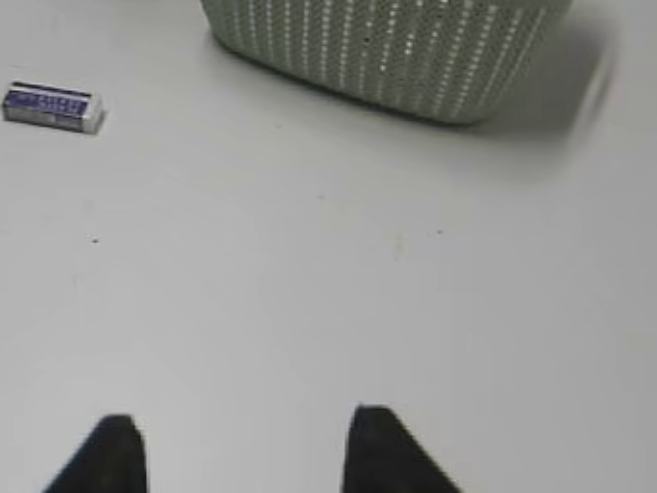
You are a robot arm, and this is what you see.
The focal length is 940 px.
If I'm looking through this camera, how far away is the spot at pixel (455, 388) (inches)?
approx. 15.8 inches
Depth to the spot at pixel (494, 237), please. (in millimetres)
approx. 461 millimetres
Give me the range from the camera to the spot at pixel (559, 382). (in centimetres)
approx. 40.8 centimetres
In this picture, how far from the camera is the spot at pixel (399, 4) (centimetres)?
approx. 45.1 centimetres
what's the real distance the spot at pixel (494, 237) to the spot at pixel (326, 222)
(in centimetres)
approx. 8.1 centimetres
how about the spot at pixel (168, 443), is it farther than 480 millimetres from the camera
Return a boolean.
false
